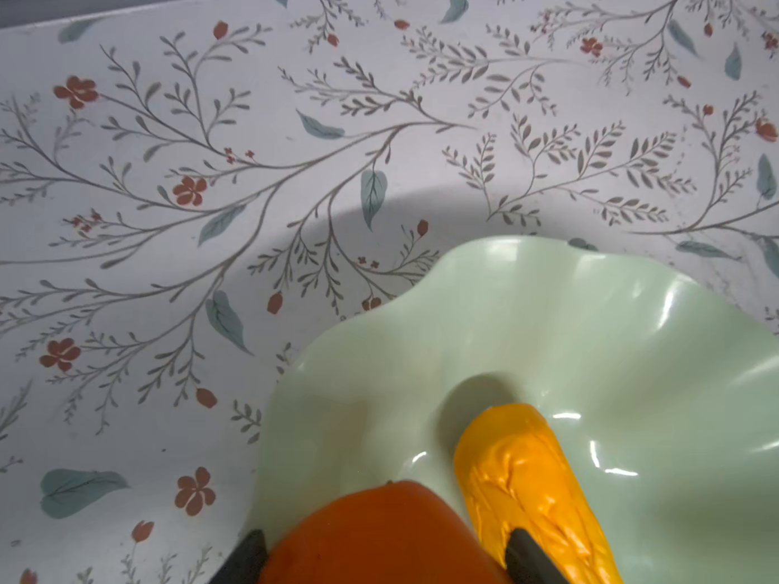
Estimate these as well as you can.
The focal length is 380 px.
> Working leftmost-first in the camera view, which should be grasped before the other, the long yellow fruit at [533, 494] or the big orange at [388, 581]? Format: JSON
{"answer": "the big orange"}
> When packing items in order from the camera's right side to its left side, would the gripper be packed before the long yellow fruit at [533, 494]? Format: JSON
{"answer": "no"}
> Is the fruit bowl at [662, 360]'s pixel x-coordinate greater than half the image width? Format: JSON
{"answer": "yes"}
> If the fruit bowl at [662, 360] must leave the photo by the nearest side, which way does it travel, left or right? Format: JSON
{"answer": "right"}
